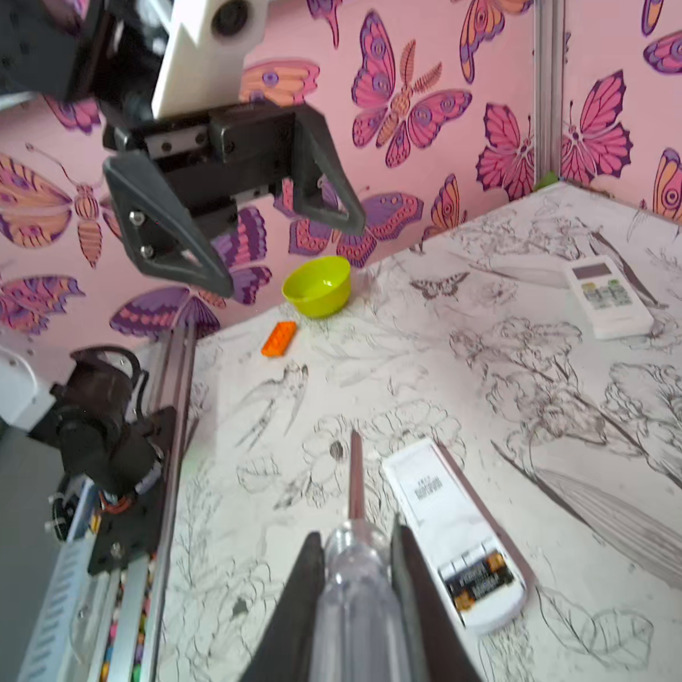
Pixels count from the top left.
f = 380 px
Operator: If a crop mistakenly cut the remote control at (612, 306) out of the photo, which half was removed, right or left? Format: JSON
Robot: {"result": "right"}
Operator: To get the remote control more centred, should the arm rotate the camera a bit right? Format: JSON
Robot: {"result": "yes"}
